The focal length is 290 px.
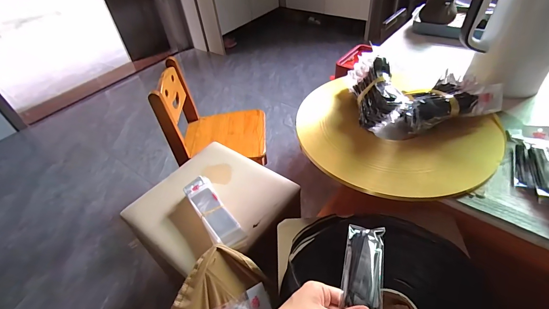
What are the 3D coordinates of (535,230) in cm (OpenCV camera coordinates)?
(36.9, 10.7, 40.1)

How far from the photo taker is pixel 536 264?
1.534 feet

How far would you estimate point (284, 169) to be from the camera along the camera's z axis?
127.4 centimetres

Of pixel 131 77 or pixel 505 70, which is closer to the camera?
pixel 505 70

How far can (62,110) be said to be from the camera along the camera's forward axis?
183.2 cm

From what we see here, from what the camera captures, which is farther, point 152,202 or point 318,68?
point 318,68

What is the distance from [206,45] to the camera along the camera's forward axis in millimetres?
2316

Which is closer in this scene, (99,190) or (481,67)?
(481,67)

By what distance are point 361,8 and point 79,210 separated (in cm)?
206.0

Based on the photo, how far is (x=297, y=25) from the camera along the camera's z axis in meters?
2.342

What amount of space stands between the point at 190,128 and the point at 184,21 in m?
1.586

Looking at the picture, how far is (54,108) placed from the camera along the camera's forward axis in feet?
6.016

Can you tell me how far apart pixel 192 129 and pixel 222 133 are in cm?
12.2

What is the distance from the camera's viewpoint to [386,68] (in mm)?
575

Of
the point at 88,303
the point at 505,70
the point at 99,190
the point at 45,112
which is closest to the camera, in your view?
the point at 505,70

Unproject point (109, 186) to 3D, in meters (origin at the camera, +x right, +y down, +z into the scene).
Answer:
(-0.740, 0.144, 1.312)

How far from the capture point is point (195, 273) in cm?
44.8

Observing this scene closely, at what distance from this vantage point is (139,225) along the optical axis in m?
0.686

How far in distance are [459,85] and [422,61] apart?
21.6 centimetres

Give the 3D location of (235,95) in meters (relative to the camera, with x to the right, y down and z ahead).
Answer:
(-0.240, -0.367, 1.813)

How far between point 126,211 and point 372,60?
2.224ft

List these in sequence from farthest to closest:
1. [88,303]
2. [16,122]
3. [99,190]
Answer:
[16,122] > [99,190] > [88,303]
